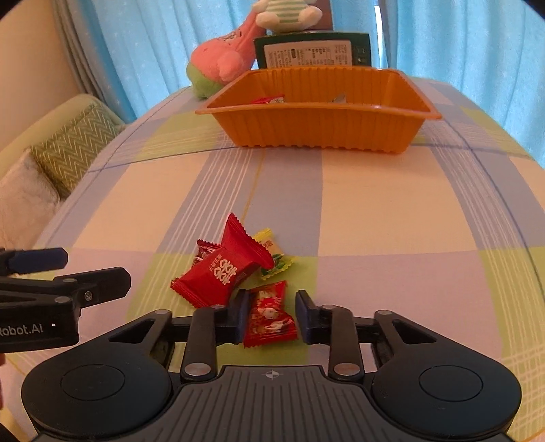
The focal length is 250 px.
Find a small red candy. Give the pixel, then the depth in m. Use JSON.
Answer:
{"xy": [269, 314], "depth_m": 0.137}

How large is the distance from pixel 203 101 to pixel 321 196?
416 mm

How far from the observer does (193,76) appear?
453 mm

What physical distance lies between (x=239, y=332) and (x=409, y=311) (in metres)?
0.123

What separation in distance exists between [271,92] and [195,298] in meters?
0.371

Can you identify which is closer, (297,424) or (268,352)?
(297,424)

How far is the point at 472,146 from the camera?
10.28 inches

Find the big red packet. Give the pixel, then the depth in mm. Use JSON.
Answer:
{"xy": [221, 270], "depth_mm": 160}

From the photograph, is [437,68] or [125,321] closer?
[125,321]

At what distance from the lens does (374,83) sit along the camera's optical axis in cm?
33.6

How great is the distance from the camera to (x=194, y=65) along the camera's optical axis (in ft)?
1.448

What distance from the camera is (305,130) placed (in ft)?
0.865

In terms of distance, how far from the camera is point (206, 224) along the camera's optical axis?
0.235m

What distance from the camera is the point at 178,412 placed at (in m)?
0.041

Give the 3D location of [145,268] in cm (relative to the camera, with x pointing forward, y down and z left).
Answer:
(21.0, 3.0, 11.3)

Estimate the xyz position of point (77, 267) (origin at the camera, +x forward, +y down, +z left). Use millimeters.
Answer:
(225, 36, 218)

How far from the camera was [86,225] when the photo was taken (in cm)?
27.2

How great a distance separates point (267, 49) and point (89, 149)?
0.914 m

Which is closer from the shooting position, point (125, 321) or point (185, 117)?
point (125, 321)
